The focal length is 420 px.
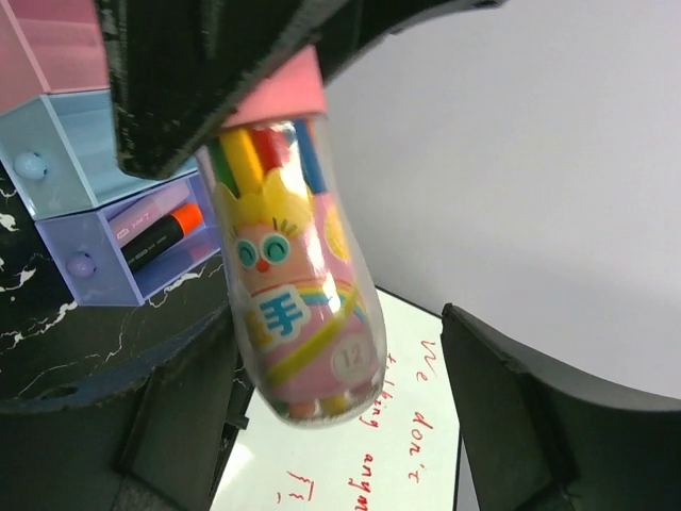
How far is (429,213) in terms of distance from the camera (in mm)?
608

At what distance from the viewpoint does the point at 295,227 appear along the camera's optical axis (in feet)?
0.354

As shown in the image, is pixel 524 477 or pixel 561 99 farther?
pixel 561 99

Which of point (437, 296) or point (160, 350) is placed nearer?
point (160, 350)

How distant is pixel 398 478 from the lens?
1.672 ft

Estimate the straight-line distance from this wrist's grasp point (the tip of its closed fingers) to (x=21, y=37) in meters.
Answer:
0.266

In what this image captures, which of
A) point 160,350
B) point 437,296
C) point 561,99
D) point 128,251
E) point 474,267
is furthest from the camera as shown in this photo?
point 437,296

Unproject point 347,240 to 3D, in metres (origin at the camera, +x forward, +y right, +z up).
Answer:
(0.115, 0.001, 0.005)

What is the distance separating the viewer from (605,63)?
1.485 ft

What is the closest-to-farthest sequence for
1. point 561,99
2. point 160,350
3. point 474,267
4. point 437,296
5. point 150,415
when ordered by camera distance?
1. point 150,415
2. point 160,350
3. point 561,99
4. point 474,267
5. point 437,296

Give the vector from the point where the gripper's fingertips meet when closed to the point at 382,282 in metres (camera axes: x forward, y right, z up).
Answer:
(0.542, 0.064, -0.018)

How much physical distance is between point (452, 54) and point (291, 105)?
1.582 ft

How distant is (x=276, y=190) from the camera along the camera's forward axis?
4.21 inches

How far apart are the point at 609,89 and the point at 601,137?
0.052m

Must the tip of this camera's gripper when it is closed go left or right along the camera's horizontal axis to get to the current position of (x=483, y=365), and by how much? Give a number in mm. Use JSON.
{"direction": "right", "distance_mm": 37}

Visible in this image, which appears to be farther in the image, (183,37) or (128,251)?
(128,251)

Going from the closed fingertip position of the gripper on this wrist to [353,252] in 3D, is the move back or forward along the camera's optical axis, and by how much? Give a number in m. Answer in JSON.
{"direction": "back", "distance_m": 0.033}

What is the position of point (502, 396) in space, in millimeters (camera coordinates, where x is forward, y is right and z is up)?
(92, 35, -30)

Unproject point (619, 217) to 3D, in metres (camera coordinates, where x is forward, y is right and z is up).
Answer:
(0.506, 0.338, 0.052)

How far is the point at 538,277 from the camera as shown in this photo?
0.579m

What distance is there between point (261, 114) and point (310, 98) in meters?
0.015

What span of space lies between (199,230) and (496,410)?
16.07 inches

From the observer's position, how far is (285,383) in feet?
0.370

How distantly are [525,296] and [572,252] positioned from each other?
91 millimetres

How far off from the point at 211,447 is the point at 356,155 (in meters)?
0.546

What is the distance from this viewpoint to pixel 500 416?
3.64 inches

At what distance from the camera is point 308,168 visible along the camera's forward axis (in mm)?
108
